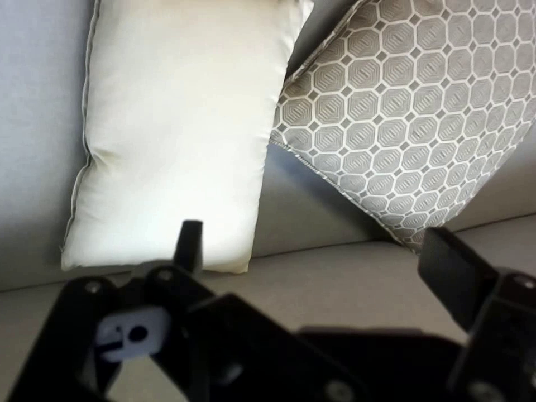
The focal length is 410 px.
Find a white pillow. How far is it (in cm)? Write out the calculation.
Pixel: (180, 128)
Edges: (84, 122), (267, 144)
Span in pixels = sqrt((267 - 84)^2 + (144 - 122)^2) = 184 px
Actual span ≈ 23.7 cm
Depth = focal length * actual span / span in pixels = 410 * 23.7 / 184 = 52.8 cm
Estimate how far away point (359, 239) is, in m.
0.815
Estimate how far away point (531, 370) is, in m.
0.077
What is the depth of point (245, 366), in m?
0.080
